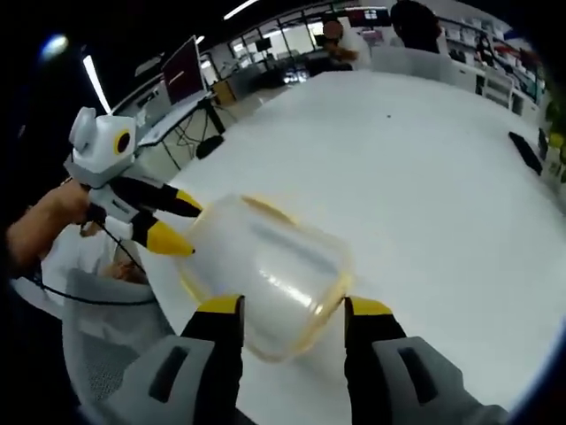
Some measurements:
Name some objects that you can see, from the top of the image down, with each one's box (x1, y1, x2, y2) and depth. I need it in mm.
- cardboard box: [212, 80, 236, 106], 3998 mm
- white desk: [137, 91, 210, 148], 516 mm

